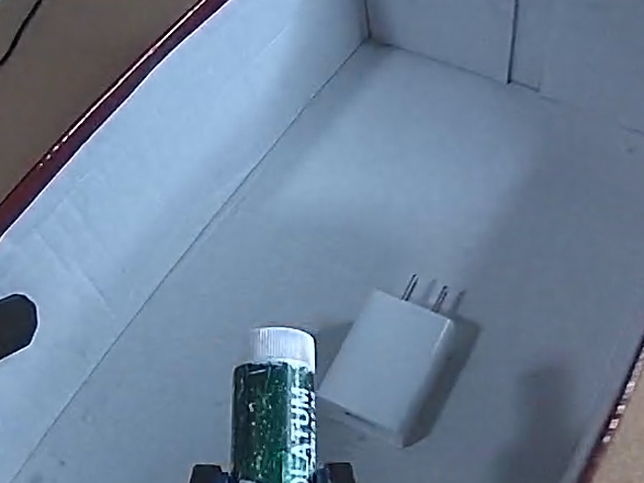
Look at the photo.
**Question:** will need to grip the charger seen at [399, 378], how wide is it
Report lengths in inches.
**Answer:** 1.4 in

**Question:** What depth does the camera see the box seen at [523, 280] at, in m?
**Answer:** 0.266 m

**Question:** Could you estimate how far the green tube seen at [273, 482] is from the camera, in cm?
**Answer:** 11.3 cm

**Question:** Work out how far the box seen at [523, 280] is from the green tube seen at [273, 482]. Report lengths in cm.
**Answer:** 18.9 cm

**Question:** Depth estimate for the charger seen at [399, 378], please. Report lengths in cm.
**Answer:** 23.5 cm

